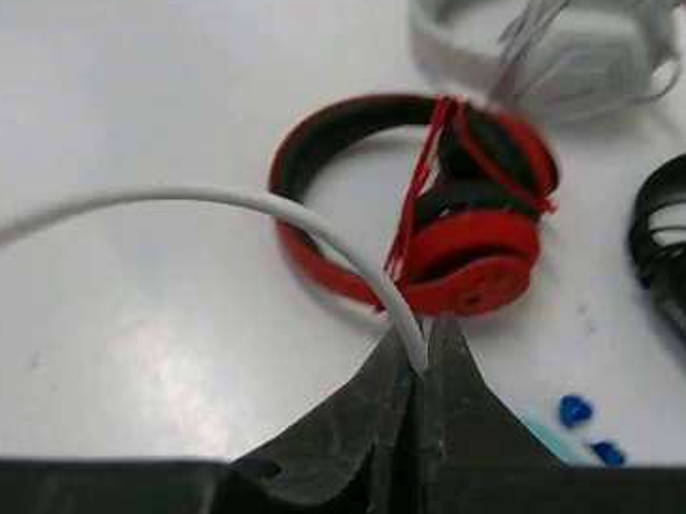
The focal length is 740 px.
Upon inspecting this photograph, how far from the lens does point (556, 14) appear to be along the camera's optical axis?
497 millimetres

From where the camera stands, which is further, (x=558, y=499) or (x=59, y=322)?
(x=59, y=322)

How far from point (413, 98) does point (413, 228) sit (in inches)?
4.91

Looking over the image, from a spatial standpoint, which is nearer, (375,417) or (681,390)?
(375,417)

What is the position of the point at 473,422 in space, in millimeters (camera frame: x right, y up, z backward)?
(16, -20, -90)

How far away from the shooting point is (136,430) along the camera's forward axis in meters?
0.434

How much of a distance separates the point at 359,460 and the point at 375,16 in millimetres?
585

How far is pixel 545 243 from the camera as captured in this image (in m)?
0.509

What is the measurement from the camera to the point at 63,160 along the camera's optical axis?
52.7 centimetres

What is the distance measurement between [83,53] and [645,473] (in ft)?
1.982

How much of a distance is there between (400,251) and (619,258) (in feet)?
0.585

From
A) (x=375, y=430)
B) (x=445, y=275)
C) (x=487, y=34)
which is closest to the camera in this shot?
(x=375, y=430)

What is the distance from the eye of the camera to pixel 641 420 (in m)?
0.444

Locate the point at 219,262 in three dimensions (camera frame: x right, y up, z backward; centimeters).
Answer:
(-7.7, -0.3, -49.1)

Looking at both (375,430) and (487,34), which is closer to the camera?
(375,430)

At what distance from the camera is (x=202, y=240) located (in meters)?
0.499

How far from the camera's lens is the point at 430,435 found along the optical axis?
0.087 meters

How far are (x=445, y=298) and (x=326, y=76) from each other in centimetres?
23.5

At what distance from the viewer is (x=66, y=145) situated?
0.534m

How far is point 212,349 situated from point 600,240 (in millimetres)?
275

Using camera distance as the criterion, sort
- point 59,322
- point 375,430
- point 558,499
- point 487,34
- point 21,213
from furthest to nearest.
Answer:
1. point 487,34
2. point 21,213
3. point 59,322
4. point 375,430
5. point 558,499

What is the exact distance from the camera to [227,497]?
3.6cm

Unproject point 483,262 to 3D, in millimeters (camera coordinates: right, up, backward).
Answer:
(79, -3, -412)
